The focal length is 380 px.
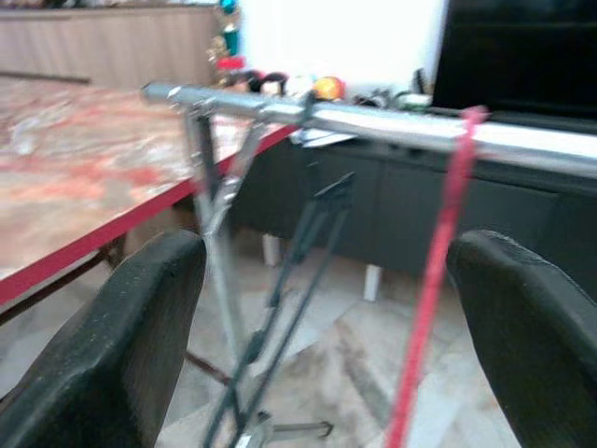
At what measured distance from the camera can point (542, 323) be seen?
66mm

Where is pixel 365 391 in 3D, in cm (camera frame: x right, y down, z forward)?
(16.5, 43.9, 100.0)

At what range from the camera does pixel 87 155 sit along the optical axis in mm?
568

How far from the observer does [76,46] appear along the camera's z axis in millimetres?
1015

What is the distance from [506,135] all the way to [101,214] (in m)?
0.387

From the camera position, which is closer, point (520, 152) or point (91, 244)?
point (520, 152)

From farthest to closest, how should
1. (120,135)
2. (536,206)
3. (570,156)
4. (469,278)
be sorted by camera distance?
1. (536,206)
2. (120,135)
3. (570,156)
4. (469,278)

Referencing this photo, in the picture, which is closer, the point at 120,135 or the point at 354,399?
the point at 120,135

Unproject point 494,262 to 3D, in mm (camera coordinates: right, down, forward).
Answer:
(42, 8, 82)

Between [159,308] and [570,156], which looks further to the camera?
[570,156]

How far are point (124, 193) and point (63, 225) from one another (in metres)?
0.079

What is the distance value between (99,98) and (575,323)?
105.4cm

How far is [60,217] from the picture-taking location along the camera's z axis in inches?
15.99

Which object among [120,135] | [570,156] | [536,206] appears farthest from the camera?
[536,206]

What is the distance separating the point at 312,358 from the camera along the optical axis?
3.582 feet

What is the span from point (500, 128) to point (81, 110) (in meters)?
0.853

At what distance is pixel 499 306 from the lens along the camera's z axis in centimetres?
8.0

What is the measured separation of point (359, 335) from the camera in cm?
116.0

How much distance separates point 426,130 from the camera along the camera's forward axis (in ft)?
0.798

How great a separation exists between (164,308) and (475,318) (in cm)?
7.0

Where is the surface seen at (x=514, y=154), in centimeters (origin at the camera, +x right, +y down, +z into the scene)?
(12.4, -4.1, 22.1)

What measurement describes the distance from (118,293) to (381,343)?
1.149m

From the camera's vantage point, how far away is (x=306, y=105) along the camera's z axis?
0.289 meters
